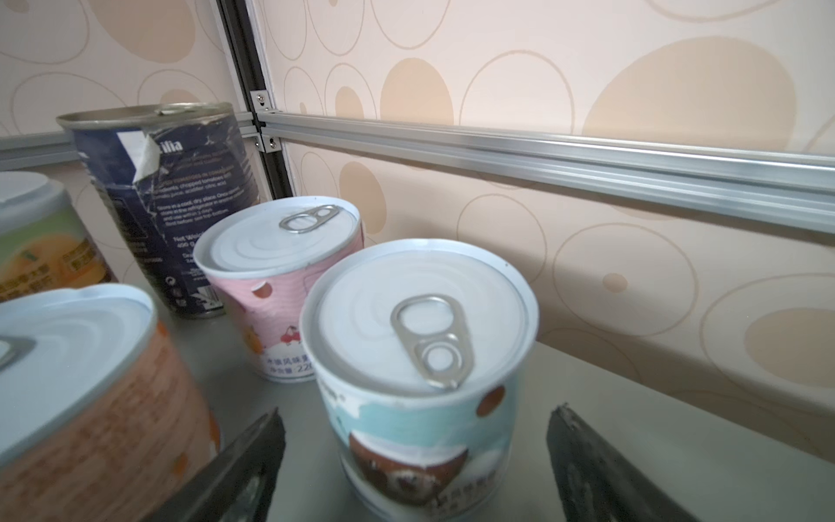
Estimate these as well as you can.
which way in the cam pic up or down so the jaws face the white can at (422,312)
Up
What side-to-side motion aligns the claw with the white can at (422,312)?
0.3 cm right
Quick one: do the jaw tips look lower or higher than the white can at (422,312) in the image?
Lower
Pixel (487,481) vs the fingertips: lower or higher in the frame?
Lower
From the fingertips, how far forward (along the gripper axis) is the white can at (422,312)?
1.4 cm
